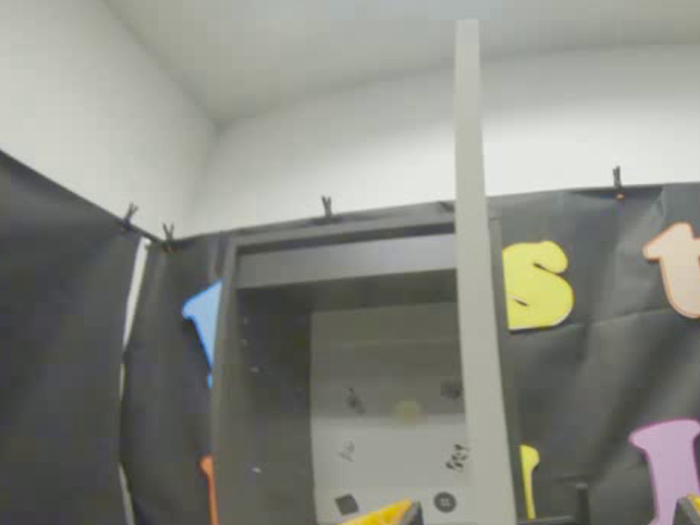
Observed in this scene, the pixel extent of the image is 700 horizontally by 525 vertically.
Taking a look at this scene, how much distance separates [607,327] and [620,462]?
33.4 cm

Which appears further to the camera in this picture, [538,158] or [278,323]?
[538,158]

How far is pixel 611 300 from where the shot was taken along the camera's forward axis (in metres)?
0.95

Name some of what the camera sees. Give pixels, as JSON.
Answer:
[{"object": "open cabinet door", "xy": [484, 395]}]

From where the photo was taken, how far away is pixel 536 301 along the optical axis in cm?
101.5

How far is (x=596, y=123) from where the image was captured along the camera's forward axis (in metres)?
1.27

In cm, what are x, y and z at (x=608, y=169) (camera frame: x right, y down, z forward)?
(66.2, -30.0, 116.3)

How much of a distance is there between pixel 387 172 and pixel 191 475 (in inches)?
45.58

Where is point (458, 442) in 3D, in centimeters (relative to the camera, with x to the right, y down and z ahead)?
(15.7, 32.7, 72.3)

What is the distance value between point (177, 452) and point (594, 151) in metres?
1.42

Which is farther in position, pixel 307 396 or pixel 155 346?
pixel 155 346

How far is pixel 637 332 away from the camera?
0.89 m

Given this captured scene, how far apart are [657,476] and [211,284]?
1.18 m

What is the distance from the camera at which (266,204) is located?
1.72 m

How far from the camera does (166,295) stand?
4.354 feet

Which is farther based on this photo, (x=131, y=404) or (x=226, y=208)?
(x=226, y=208)

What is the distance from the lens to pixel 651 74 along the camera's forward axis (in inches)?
51.38

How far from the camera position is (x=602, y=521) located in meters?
0.75
